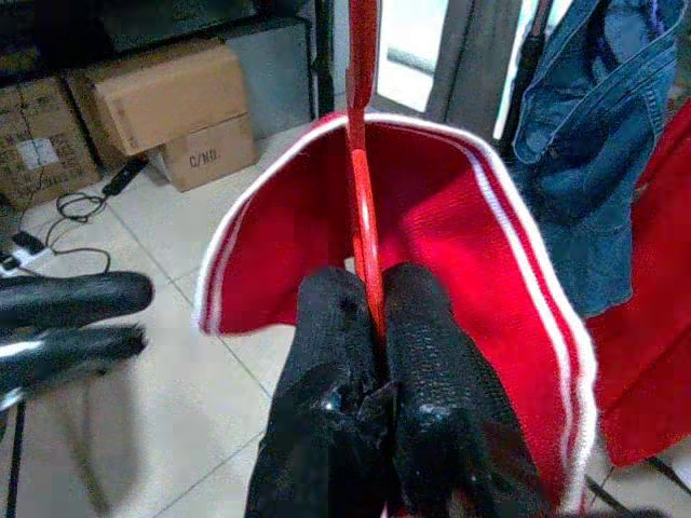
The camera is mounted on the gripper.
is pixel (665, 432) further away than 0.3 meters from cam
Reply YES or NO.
YES
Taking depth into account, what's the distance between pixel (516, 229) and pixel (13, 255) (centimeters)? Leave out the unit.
165.9
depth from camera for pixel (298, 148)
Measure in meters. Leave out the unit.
0.112
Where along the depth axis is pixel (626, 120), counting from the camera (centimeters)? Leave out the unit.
48.4
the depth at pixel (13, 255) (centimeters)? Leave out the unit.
135.7
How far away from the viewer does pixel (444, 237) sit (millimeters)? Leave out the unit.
131
